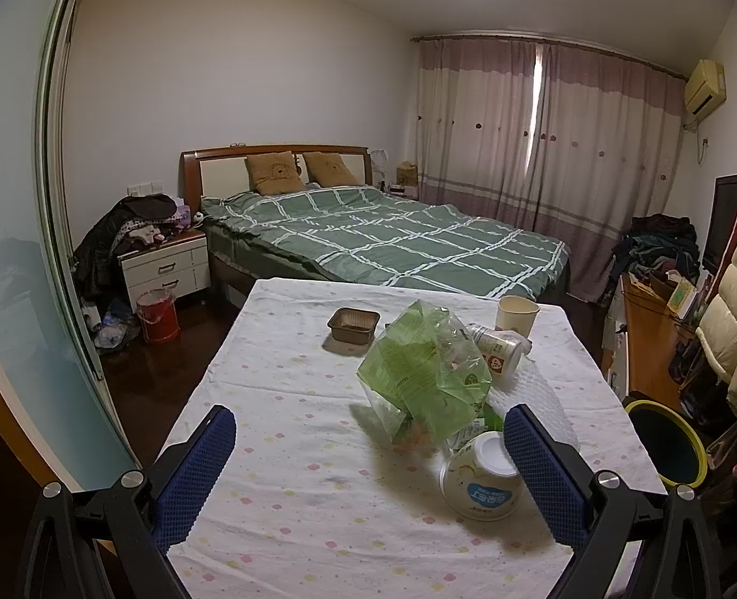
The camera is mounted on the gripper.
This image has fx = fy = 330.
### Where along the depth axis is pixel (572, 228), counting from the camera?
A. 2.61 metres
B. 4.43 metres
A

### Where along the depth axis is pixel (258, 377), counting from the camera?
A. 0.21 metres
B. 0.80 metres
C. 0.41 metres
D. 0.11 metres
C

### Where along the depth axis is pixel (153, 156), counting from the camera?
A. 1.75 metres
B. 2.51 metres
A

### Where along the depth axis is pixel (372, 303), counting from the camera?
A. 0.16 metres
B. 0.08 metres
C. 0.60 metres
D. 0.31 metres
C

